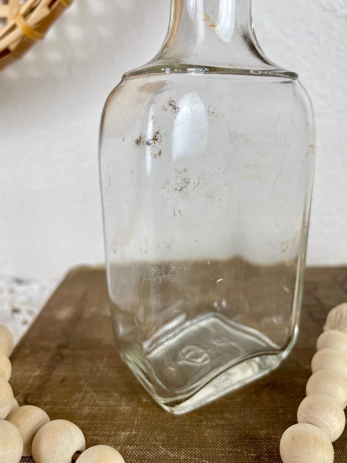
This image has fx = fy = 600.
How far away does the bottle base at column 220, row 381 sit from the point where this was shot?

I'd say 20.3 cm.

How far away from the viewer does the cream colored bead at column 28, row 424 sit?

Roughly 18.0 cm from the viewpoint.

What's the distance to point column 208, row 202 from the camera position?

Estimated at 19.1 cm.

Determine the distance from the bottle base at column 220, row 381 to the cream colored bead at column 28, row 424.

Estimated: 6.4 cm.

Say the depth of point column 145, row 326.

Around 19.4 cm.

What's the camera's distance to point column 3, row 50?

Approximately 22.9 cm.

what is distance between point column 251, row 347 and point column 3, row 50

14.5 cm or so.

